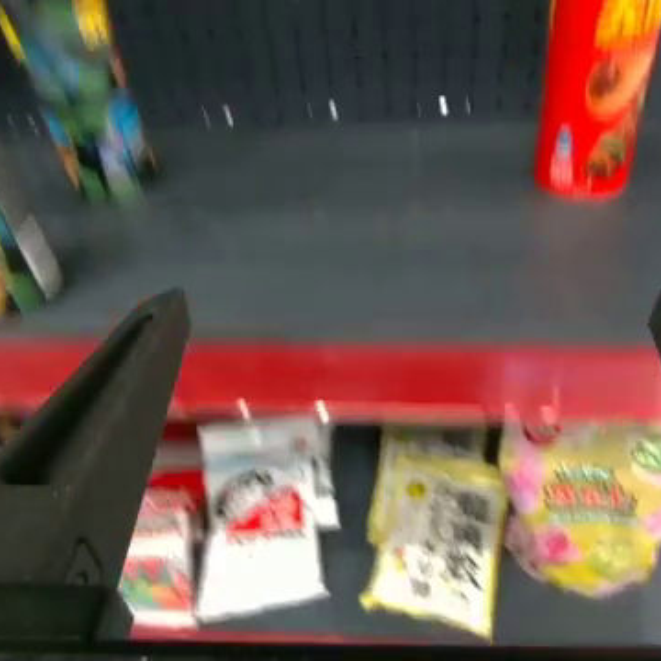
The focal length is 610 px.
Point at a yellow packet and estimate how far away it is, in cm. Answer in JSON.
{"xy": [436, 570], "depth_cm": 65.1}
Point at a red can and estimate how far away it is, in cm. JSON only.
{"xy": [603, 30], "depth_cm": 34.6}
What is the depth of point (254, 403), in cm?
33.4
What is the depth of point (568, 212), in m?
0.418
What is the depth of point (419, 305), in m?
0.346
